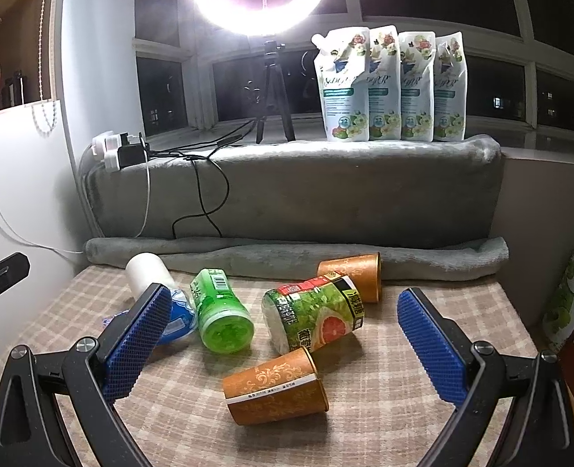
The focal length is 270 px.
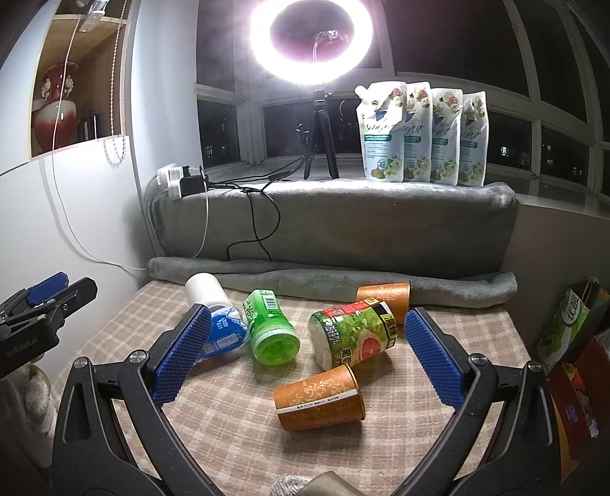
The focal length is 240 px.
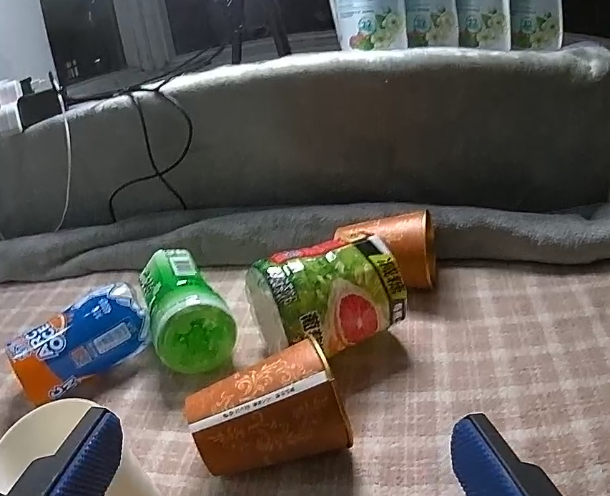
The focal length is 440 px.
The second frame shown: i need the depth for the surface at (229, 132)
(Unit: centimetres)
103.6 cm
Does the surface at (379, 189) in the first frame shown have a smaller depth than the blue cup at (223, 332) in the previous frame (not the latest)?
No
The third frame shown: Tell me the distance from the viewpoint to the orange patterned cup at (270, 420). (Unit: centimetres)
21.8 cm
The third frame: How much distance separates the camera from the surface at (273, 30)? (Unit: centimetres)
47.5 cm
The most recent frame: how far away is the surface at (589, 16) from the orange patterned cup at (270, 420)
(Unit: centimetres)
129.9 cm
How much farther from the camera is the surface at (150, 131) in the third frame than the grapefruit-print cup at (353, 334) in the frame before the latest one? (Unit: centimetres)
20.2 cm
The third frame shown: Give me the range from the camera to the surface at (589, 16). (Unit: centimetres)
91.1 cm
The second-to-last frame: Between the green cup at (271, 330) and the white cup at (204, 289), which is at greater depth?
The white cup
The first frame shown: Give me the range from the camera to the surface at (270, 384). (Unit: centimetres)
20.7 cm
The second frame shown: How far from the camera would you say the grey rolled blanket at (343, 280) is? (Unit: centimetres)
40.2 cm
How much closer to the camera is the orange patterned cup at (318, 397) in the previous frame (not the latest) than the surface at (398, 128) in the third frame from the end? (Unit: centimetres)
26.7 cm
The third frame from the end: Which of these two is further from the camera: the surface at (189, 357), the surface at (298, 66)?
The surface at (298, 66)
